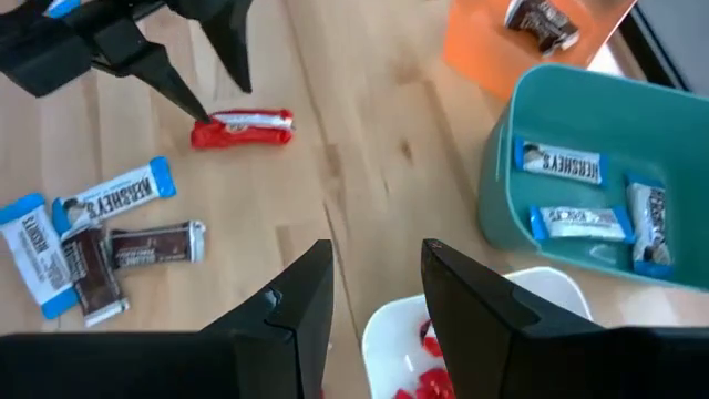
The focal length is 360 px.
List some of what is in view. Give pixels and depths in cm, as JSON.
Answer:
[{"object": "white bin", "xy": [388, 323], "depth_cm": 27.6}, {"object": "orange bin", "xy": [476, 50], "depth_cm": 32.2}]

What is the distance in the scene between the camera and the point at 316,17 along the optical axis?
0.363m

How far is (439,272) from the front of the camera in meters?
0.090

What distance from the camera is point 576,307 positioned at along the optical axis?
0.709 feet

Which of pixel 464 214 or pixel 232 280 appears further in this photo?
pixel 464 214

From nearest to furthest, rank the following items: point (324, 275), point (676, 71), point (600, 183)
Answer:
point (324, 275), point (600, 183), point (676, 71)

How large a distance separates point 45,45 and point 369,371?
0.264 metres

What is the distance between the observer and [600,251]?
0.306 meters

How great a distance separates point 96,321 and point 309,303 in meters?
0.269

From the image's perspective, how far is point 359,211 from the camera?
0.305m

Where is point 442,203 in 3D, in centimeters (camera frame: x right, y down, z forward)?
(7.9, 0.5, 31.3)

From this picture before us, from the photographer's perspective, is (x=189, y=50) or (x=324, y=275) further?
(x=189, y=50)

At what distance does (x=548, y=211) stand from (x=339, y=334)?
0.198 m

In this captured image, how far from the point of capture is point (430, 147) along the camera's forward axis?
0.329 m

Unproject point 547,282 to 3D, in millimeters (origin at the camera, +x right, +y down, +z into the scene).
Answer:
(122, 53, 224)

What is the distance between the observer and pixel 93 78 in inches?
12.72

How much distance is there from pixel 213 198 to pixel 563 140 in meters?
0.317

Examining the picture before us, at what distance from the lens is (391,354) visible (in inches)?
10.58
